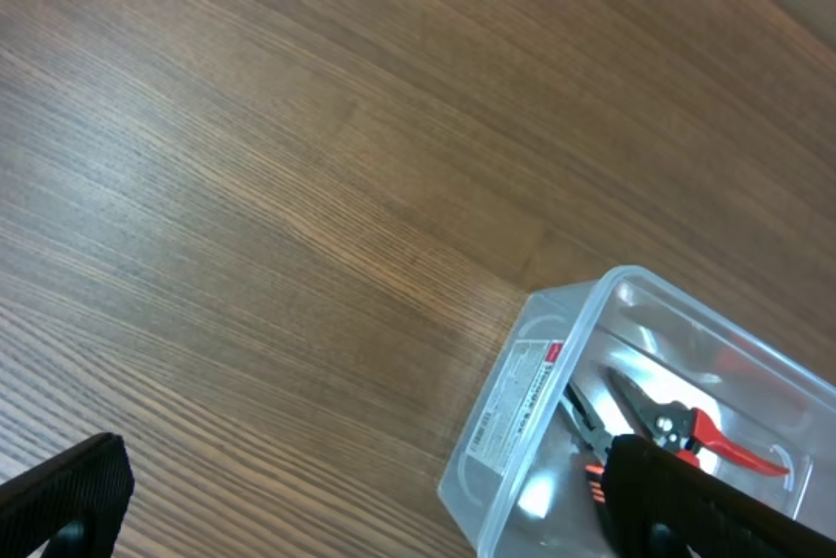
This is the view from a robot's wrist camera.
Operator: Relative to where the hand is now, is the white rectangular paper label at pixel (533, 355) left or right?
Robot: right
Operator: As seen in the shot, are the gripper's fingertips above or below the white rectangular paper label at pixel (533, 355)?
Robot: below
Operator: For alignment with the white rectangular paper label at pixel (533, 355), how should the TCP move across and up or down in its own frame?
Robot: right 9.6 centimetres, then down 9.8 centimetres
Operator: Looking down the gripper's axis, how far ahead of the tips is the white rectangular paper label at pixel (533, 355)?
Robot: ~17.6 centimetres
